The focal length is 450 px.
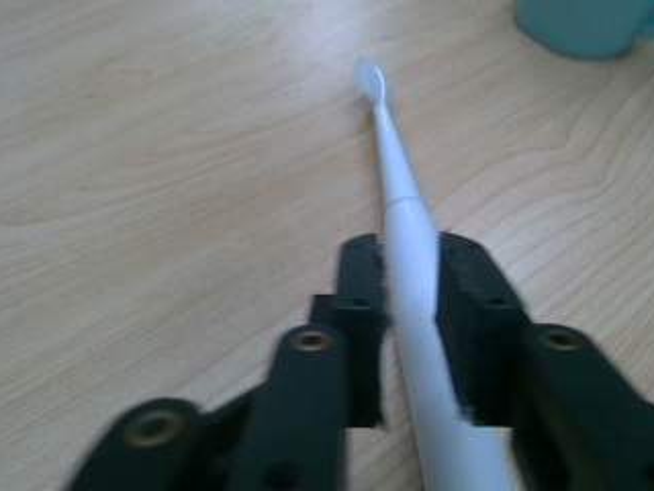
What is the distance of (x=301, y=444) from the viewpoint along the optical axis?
0.05 meters

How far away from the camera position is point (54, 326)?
0.17m

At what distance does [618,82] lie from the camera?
223mm

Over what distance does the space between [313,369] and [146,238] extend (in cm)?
14.3

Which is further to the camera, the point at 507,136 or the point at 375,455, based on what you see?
the point at 507,136

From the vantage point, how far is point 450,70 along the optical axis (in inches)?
9.07

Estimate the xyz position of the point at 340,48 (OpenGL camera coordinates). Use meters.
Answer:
(0.008, 0.107, -0.240)

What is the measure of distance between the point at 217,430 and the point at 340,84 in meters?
0.20

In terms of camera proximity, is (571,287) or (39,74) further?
(39,74)

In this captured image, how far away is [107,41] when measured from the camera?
0.25 metres

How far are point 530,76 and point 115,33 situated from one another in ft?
0.74

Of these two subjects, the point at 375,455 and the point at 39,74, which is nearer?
the point at 375,455

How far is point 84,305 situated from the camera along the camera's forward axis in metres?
0.17

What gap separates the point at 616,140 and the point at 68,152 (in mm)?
258

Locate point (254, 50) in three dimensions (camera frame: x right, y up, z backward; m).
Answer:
(-0.038, 0.105, -0.241)

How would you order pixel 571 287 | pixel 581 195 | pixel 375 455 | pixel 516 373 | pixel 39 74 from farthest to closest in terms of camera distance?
pixel 39 74 → pixel 581 195 → pixel 571 287 → pixel 375 455 → pixel 516 373

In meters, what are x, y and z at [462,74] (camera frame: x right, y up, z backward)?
(0.072, 0.090, -0.229)

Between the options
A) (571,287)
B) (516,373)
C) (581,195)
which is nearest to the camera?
(516,373)

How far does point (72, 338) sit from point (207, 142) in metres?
0.10

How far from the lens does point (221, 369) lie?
0.16 meters

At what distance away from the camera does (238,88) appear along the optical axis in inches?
8.95

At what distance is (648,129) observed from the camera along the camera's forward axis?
8.17 inches

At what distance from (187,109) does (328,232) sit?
0.322 ft
